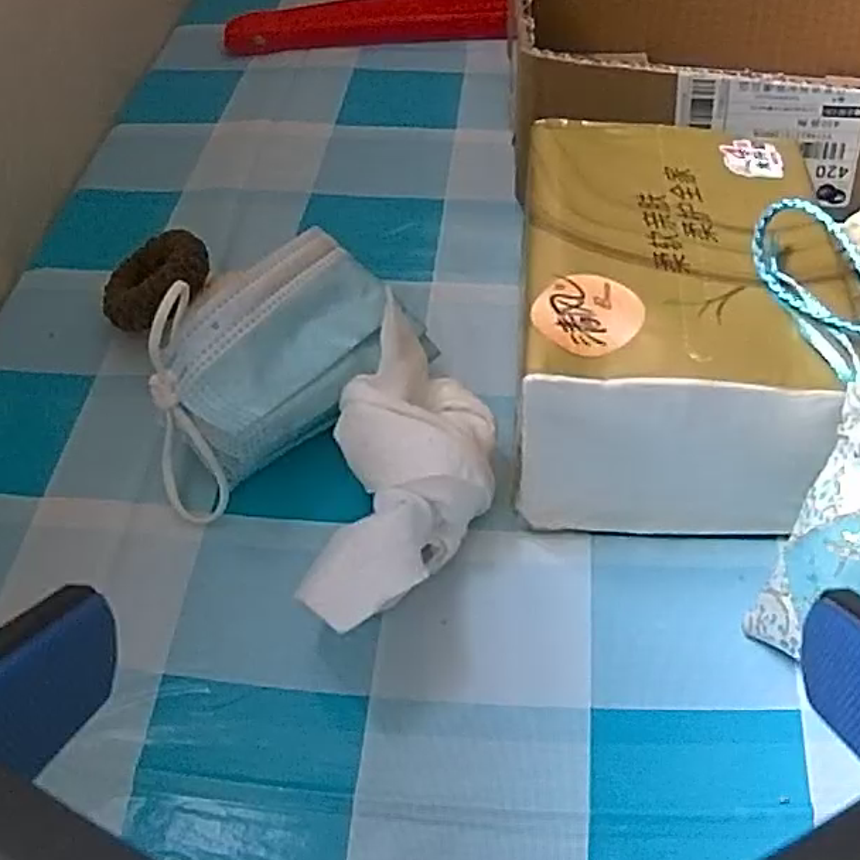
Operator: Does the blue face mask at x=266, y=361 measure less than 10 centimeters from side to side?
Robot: Yes.
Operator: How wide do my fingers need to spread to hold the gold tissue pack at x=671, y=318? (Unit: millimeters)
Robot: 75 millimeters.
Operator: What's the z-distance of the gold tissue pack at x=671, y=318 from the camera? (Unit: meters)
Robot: 0.278 meters.
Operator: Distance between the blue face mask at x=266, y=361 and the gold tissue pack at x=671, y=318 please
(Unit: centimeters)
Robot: 11.9 centimeters.
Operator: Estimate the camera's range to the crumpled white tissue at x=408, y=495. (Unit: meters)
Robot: 0.281 meters.
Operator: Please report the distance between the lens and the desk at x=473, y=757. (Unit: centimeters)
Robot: 24.7 centimeters.
